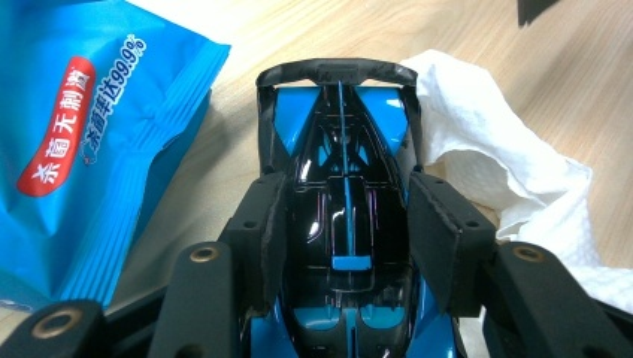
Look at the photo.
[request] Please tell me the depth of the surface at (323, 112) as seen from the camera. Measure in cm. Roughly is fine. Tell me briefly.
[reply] 13 cm or so.
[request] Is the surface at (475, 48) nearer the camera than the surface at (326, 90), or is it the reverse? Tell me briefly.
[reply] The surface at (326, 90) is the nearer one.
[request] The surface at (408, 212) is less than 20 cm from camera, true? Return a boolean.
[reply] true
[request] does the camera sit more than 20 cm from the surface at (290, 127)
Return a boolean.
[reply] false
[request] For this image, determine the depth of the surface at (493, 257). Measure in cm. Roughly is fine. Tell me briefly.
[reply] I'd say 6 cm.
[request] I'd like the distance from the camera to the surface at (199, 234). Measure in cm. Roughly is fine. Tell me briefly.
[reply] Maybe 13 cm.
